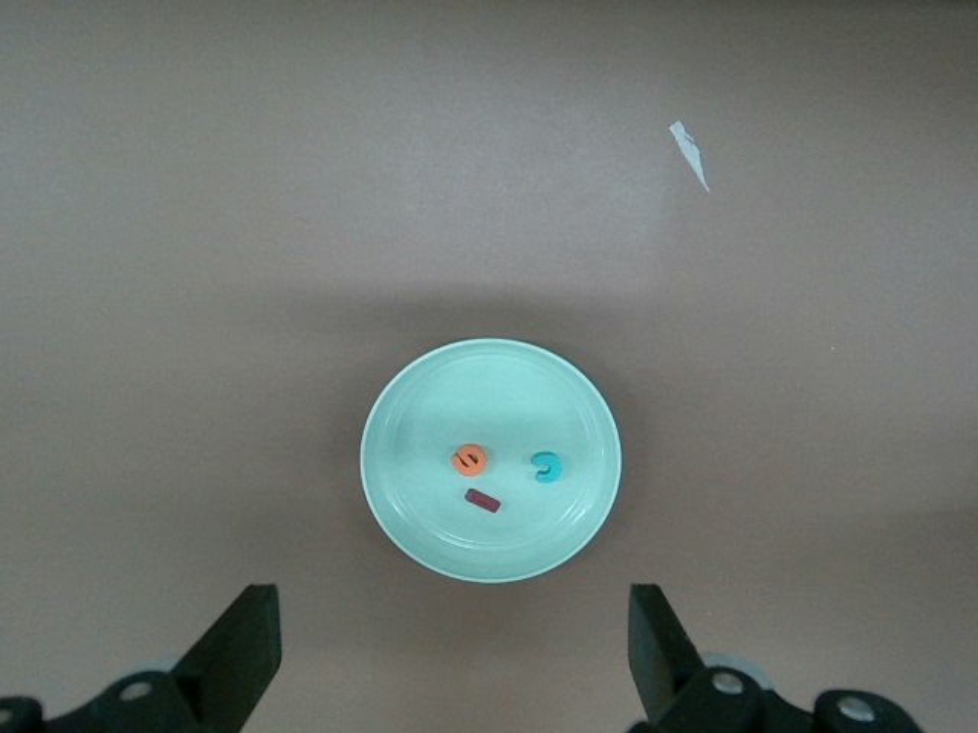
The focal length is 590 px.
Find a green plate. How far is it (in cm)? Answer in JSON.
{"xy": [500, 526], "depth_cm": 48.4}
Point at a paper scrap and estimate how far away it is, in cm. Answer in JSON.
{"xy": [683, 138], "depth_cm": 42.2}
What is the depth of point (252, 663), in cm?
13.3
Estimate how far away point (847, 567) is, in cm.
49.8
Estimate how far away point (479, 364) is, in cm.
45.2
